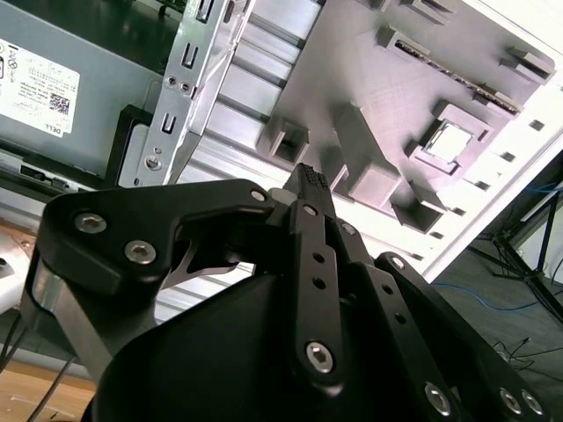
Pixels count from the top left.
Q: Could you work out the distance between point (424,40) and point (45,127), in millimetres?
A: 306 millimetres
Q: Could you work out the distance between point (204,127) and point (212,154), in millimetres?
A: 35 millimetres
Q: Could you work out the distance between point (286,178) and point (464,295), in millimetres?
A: 1628 millimetres
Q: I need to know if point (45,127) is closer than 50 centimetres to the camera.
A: yes
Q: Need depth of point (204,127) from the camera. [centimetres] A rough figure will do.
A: 36 centimetres
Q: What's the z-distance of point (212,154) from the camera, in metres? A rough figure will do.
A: 0.38 metres
